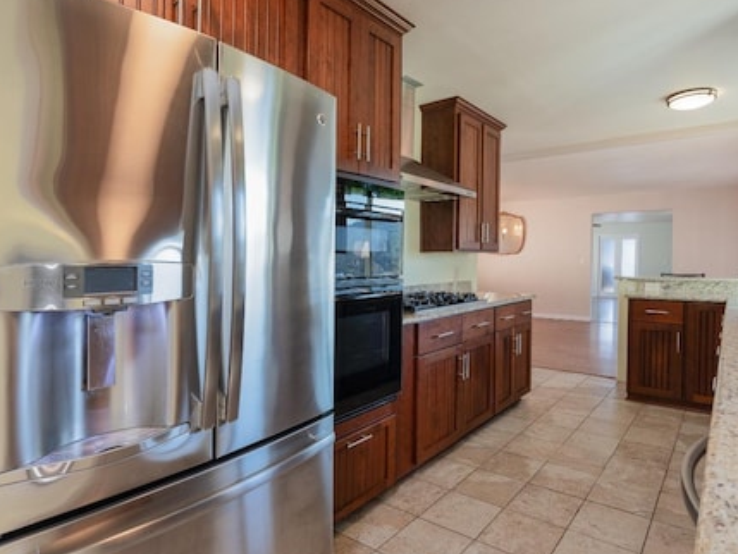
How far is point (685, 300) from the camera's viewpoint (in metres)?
3.42

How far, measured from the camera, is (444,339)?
261cm

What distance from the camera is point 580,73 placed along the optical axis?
9.45 ft

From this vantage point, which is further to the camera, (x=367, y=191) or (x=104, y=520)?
(x=367, y=191)

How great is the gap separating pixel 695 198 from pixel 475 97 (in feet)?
19.7

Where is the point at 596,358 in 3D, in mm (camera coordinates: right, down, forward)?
(2766, 989, 5208)

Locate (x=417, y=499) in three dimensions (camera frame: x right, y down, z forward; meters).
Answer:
(0.25, 1.11, 2.26)

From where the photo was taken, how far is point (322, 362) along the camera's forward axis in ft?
4.91

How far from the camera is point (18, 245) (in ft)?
3.03

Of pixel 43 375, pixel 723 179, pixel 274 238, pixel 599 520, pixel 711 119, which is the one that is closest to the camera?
pixel 43 375

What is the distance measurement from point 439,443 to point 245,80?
216 centimetres

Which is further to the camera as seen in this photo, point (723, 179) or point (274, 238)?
point (723, 179)

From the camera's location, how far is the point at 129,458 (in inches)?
41.9

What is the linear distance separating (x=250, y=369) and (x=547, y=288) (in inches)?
330

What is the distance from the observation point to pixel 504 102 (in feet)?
11.4

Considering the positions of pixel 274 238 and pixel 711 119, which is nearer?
pixel 274 238

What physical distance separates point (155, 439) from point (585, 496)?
204 cm

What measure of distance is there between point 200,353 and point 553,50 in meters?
2.60

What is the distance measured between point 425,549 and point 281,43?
6.93ft

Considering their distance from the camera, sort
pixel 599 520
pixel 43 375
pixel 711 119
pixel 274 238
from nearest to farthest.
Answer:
1. pixel 43 375
2. pixel 274 238
3. pixel 599 520
4. pixel 711 119

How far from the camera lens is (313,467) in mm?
1475

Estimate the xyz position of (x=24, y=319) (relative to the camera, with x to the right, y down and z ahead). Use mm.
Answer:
(-627, 78, 935)

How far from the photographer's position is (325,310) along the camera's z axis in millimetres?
1505
